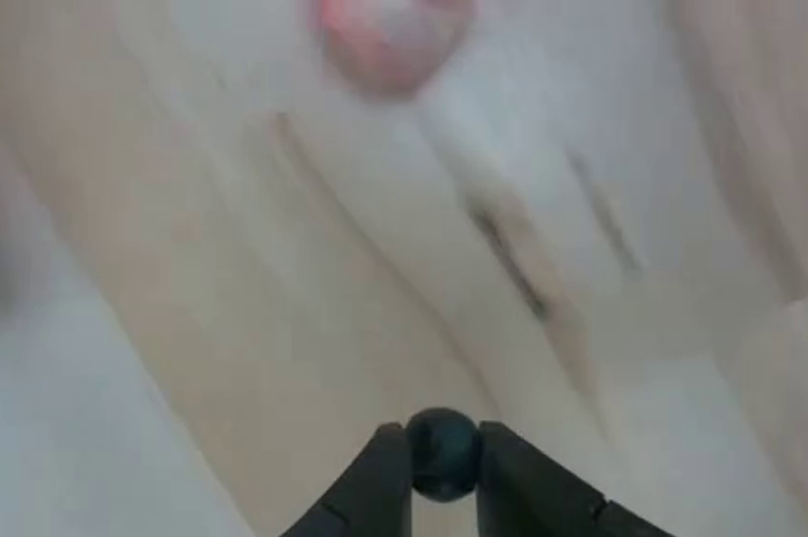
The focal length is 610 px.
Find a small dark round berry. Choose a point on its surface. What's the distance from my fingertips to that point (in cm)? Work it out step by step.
Where the fingertips would meet: pixel (442, 444), depth ≈ 10.9 cm
Small dark round berry: pixel (440, 453), depth ≈ 9.8 cm
Forward = object depth - fingertip depth = 9.8 - 10.9 = -1.1 cm
Right of the fingertips ≈ -0.1 cm
Down from the fingertips ≈ 0.0 cm
Straight-line distance = √(forward² + right² + down²) = √((-1.1)² + (-0.1)² + 0.0²) = 1.1 cm
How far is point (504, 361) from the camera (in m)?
0.131
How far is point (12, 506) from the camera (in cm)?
14.2
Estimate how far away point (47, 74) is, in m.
0.124
